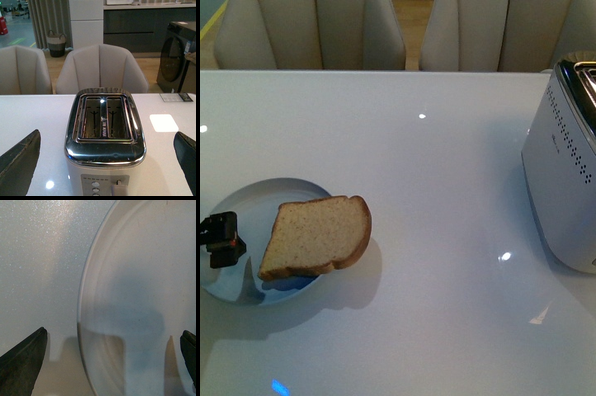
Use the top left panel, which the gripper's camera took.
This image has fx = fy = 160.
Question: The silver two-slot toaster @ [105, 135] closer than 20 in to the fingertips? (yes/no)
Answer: yes

